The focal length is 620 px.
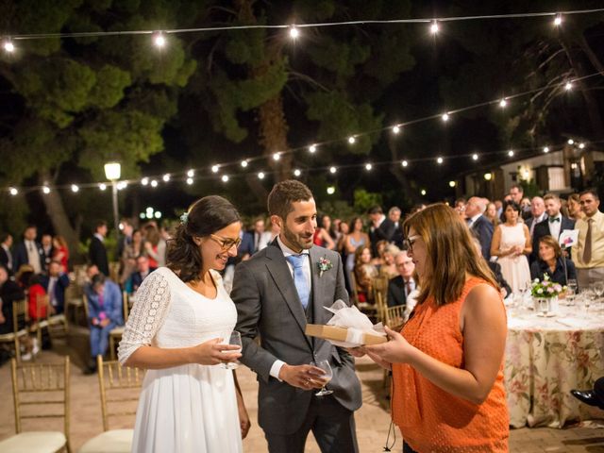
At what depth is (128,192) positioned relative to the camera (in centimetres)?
2664

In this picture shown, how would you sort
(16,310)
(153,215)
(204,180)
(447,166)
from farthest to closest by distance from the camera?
(153,215) → (447,166) → (204,180) → (16,310)

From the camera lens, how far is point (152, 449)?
2406 mm

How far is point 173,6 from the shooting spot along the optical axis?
51.6ft

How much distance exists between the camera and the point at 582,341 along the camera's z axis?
15.8ft

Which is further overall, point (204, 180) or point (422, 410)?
point (204, 180)

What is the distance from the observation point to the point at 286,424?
9.02 feet

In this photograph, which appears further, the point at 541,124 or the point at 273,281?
the point at 541,124

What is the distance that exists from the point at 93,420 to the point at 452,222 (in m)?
4.80

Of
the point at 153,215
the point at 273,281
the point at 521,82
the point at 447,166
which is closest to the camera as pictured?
the point at 273,281

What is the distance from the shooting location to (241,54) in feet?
52.1

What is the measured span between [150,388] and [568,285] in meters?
4.27

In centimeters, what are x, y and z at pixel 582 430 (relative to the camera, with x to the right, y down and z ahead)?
(218, 158, 484)

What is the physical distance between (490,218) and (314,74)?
1128 centimetres

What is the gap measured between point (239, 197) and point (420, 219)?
722 inches

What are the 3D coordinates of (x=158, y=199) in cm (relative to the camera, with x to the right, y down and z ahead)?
(-721, -135, 3128)

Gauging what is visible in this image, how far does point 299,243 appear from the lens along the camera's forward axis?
9.26 feet

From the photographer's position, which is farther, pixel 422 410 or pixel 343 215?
pixel 343 215

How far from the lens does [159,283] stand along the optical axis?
2.40m

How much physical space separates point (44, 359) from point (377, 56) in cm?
1321

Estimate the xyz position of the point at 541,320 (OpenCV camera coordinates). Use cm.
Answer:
(195, 77, 510)

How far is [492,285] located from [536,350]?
9.96 feet

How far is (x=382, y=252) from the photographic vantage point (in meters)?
8.81
